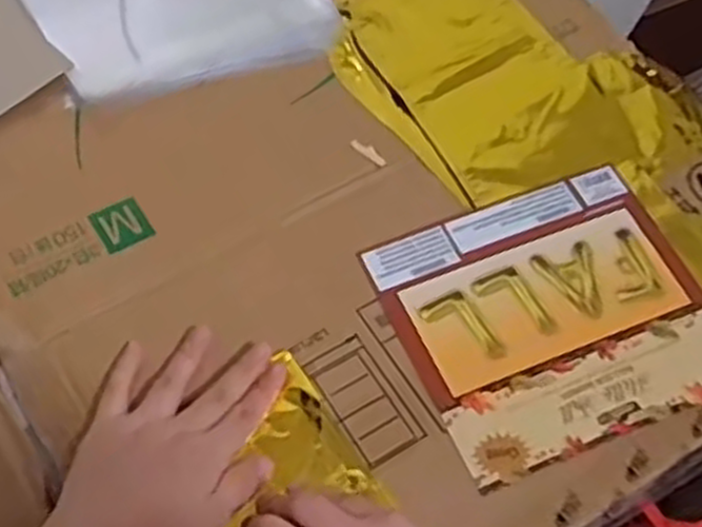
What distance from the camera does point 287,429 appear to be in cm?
48.2

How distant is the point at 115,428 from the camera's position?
441 mm

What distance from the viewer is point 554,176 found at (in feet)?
1.991

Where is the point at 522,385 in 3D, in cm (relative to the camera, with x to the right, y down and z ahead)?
(10.0, 7.3, 52.1)

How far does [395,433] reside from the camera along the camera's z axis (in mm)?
500

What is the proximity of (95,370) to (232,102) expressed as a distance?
219 millimetres

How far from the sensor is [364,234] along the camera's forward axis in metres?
0.559

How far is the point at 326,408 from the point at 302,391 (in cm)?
1.7

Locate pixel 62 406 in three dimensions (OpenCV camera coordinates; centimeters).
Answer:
(-16.7, 8.3, 46.6)

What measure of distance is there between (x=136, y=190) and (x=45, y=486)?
0.657 ft

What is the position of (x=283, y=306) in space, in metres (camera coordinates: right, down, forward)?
(-0.043, 0.027, 0.528)

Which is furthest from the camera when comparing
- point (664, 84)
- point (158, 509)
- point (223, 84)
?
point (664, 84)

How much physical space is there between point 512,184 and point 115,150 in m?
0.271

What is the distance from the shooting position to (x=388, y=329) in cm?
52.9

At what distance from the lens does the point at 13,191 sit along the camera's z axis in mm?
523

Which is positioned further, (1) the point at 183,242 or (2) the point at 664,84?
(2) the point at 664,84

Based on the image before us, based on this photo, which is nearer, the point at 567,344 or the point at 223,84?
the point at 567,344

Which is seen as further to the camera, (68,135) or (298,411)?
(68,135)

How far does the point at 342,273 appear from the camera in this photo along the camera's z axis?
542 mm

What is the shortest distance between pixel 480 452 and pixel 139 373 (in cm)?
20.3

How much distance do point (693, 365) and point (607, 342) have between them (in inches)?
2.09

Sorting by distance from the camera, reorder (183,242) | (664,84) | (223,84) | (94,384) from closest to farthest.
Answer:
(94,384), (183,242), (223,84), (664,84)

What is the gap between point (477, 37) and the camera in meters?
0.648
